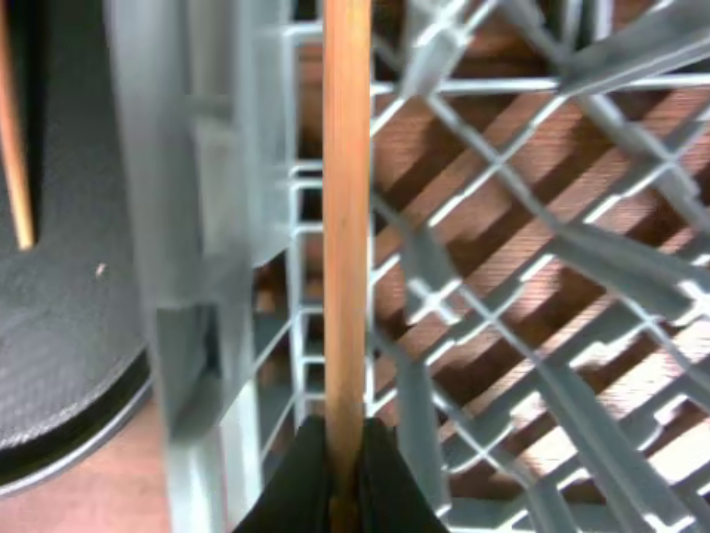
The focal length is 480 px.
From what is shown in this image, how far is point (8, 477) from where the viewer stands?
0.21 m

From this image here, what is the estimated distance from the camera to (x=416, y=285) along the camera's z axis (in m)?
0.10

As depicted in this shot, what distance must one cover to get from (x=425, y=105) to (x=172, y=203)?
107 millimetres

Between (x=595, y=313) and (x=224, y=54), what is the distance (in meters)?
0.16

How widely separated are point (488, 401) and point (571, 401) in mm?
50

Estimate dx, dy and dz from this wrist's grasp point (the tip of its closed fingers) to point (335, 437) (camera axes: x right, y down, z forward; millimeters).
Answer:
(0, -7, -18)

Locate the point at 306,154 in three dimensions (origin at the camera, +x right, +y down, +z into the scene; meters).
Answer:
(-0.018, -0.041, 0.174)

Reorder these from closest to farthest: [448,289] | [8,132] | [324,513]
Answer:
[324,513] → [448,289] → [8,132]

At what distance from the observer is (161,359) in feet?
0.32

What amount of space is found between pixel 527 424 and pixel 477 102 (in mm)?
128

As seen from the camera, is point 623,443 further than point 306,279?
No

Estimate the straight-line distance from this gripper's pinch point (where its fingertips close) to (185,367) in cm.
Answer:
3.8

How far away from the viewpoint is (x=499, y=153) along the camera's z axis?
0.16m

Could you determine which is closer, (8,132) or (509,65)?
(509,65)

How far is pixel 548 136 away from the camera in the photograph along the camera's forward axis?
0.561ft

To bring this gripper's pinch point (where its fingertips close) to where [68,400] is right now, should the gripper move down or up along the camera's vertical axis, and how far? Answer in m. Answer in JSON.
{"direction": "down", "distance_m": 0.027}

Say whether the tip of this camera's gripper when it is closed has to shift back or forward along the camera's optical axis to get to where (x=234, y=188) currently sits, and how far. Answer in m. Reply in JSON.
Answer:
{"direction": "forward", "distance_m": 0.025}

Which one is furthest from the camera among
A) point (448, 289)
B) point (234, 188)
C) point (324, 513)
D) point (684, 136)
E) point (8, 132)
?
point (8, 132)

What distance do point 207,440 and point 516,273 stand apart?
0.12 metres

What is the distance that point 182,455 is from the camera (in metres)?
0.10

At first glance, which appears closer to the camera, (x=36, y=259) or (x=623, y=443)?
(x=623, y=443)

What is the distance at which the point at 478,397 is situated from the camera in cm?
19.9

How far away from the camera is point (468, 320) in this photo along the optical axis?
0.18m

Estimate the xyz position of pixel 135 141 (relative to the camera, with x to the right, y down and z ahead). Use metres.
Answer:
(-0.041, -0.023, 0.089)

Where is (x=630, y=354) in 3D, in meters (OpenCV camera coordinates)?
(0.108, 0.035, 0.190)

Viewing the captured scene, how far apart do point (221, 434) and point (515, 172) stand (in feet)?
0.44

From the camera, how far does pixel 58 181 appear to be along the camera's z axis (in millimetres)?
193
